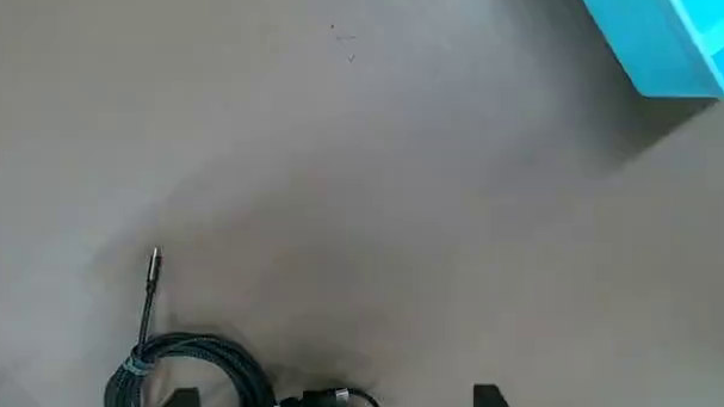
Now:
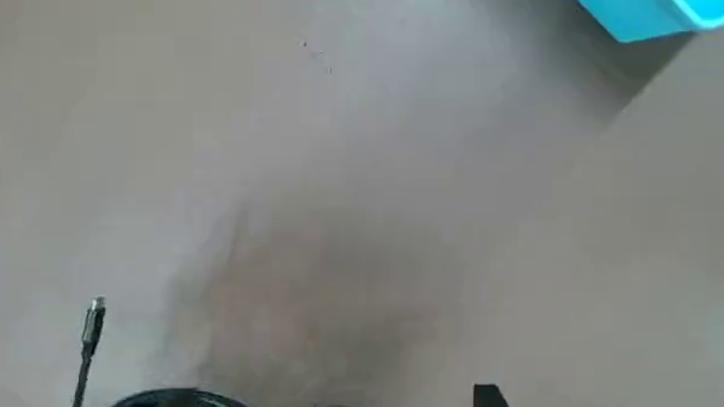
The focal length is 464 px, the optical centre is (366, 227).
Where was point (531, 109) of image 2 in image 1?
[542, 142]
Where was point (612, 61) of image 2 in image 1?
[629, 113]
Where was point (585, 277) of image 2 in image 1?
[558, 318]
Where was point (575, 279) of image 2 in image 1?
[549, 319]
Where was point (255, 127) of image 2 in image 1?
[264, 99]
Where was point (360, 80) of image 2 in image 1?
[380, 76]
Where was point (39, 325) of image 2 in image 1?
out of view
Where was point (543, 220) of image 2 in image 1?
[530, 253]
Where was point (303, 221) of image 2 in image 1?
[292, 204]
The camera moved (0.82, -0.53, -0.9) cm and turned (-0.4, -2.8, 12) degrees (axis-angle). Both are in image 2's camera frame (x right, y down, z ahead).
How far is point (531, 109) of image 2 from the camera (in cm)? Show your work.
In image 1: (542, 142)
Lens distortion: small
Corrected for the turn = (542, 142) rotated by (0.4, 2.8, -12) degrees = (546, 99)
Disparity in x = 546 − 531 = 15 px
Pixels from centre = 546 − 366 = 180 px
Depth = (focal length × move right − pixels from centre × move ahead) ÷ disparity = (464 × 0.82 − 180 × (-0.9)) ÷ 15 = (380.48 − (-162)) ÷ 15 = 542.48 ÷ 15 = 36.2 cm
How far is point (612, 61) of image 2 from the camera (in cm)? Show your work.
In image 1: (629, 113)
Lens distortion: small
Corrected for the turn = (629, 113) rotated by (0.4, 2.8, -12) degrees = (629, 50)
Disparity in x = 629 − 612 = 17 px
Pixels from centre = 629 − 366 = 263 px
Depth = (focal length × move right − pixels from centre × move ahead) ÷ disparity = (464 × 0.82 − 263 × (-0.9)) ÷ 17 = (380.48 − (-236.7)) ÷ 17 = 617.18 ÷ 17 = 36.3 cm
